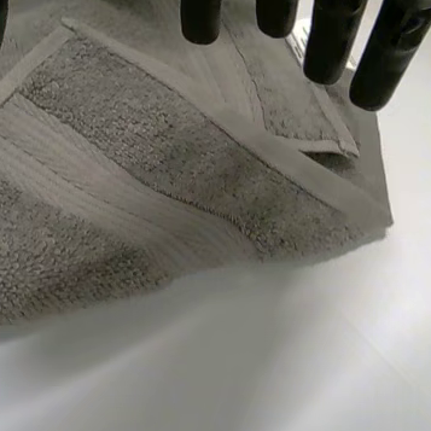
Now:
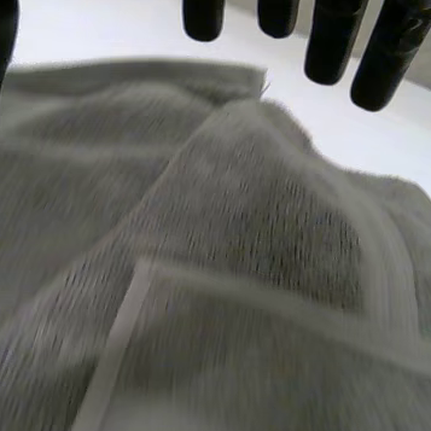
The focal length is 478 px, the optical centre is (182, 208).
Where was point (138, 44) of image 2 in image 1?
out of view
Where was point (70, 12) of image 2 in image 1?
out of view
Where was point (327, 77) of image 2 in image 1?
on the gripper
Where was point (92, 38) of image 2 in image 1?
out of view
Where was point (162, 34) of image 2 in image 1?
out of view
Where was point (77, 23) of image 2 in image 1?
out of view
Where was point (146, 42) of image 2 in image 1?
out of view
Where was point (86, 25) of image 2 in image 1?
out of view
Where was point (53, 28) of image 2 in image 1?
out of view
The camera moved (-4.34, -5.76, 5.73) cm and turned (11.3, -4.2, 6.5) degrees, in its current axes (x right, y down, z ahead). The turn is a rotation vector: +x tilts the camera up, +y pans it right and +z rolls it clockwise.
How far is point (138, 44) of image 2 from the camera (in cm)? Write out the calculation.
Same point in image 1: out of view, so can't triangulate
Depth by eye ≈ 62.9 cm
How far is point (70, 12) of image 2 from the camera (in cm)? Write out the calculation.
Same point in image 1: out of view, so can't triangulate
Depth by eye ≈ 68.8 cm
